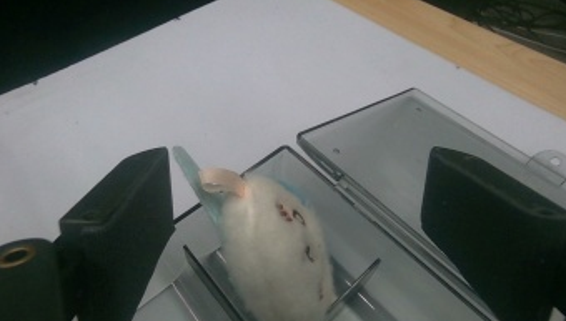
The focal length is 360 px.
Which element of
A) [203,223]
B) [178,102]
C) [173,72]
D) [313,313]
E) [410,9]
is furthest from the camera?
[410,9]

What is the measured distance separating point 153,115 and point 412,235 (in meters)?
0.18

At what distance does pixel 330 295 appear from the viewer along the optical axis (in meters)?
0.15

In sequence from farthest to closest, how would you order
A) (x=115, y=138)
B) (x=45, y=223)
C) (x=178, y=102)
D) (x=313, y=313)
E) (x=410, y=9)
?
(x=410, y=9)
(x=178, y=102)
(x=115, y=138)
(x=45, y=223)
(x=313, y=313)

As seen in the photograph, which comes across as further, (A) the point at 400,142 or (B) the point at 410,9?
(B) the point at 410,9

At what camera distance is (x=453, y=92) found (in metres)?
0.27

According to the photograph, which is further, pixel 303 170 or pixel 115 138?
pixel 115 138

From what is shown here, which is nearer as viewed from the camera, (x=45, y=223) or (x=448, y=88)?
(x=45, y=223)

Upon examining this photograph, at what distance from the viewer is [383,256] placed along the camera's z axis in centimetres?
15.6

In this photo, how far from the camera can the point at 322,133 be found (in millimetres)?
180

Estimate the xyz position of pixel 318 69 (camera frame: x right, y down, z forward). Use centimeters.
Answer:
(2.7, -7.1, 28.1)

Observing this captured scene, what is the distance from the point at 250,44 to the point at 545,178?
8.79 inches

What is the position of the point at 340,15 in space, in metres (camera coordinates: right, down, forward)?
(0.053, -0.133, 0.331)

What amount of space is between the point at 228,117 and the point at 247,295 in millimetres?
142

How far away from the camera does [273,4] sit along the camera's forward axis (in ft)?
1.11

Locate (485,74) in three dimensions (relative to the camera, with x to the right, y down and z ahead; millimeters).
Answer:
(172, -74, 316)

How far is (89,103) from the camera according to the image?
24.6 centimetres

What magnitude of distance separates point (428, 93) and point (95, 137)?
23.4 centimetres

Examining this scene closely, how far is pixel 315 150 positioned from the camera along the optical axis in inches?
6.61

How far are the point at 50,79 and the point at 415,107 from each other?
26.7 cm

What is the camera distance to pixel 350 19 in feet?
1.08

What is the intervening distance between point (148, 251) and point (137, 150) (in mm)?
160

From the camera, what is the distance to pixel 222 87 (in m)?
0.26
